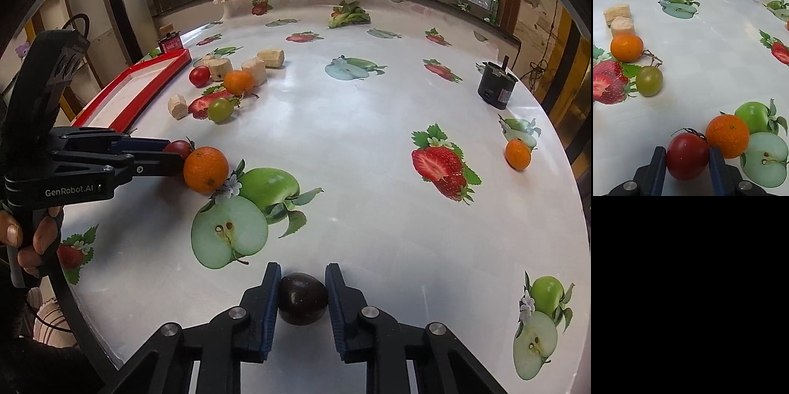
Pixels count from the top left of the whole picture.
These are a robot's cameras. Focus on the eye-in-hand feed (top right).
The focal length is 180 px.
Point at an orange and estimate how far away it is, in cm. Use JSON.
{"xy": [727, 135], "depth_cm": 12.9}
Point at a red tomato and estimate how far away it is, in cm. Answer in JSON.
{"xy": [687, 156], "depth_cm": 11.4}
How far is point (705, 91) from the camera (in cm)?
18.6
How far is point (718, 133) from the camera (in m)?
0.131
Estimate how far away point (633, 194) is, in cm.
7.3
